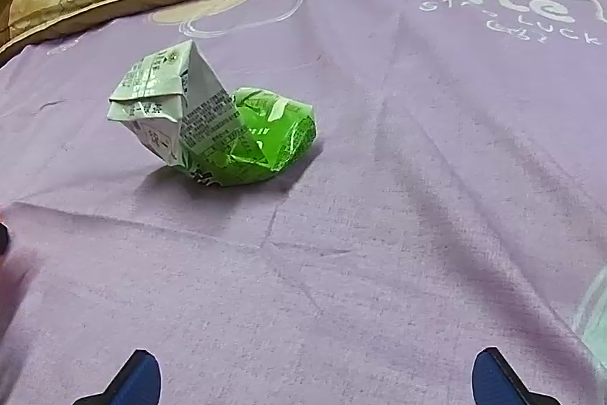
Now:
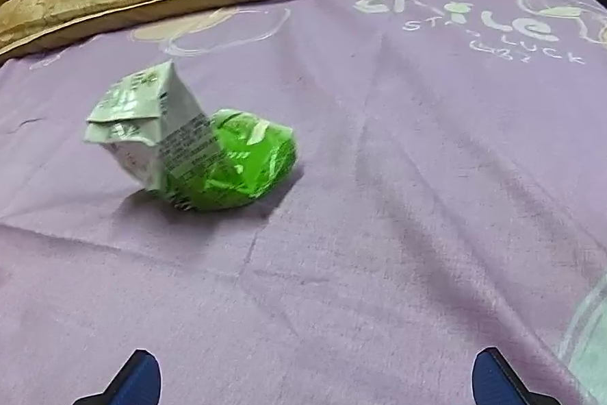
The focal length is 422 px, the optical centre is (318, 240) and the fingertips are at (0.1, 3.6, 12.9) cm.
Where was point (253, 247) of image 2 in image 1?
[274, 220]
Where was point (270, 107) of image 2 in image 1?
[289, 85]
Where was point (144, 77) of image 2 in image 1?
[165, 55]
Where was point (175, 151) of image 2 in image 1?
[196, 127]
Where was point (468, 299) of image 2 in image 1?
[484, 271]
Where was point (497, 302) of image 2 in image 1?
[512, 273]
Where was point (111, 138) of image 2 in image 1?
[134, 115]
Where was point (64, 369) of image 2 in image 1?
[86, 342]
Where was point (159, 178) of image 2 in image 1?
[181, 154]
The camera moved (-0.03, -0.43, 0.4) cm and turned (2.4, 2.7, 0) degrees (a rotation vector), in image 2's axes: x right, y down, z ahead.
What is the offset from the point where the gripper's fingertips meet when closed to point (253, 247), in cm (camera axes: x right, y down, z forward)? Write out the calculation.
Same point in image 1: (274, 220)
Lens distortion: small
With the camera's turn undone = (274, 220) rotated by (-2.4, -2.7, 0) degrees = (254, 238)
Disparity in y = 238 − 247 = -9 px, too small to triangulate
Estimated depth ≈ 19.1 cm
Right of the camera = (x − centre x) × depth / focal length = (253 − 318) × 19.1 / 422 = -2.9 cm
Down from the camera = (y − centre y) × depth / focal length = (247 − 240) × 19.1 / 422 = 0.3 cm
Offset = (right, down, depth) − fingertips = (-2.9, 0.3, 19.1) − (0.1, 3.6, 12.9) = (-3.0, -3.3, 6.2) cm
Between the fingers? no
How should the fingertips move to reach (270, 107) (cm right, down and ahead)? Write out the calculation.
Same point in image 1: (289, 85)
Lens distortion: small
With the camera's turn undone = (289, 85) rotated by (-2.4, -2.7, 0) degrees = (269, 104)
Disparity in y = 104 − 107 = -3 px, too small to triangulate
Estimated depth ≈ 27.7 cm
Right of the camera ≈ -3.3 cm
Down from the camera ≈ -9.1 cm
Offset = (right, down, depth) − fingertips = (-3.3, -9.1, 27.7) − (0.1, 3.6, 12.9) = (-3.4, -12.7, 14.8) cm
Between the fingers? no
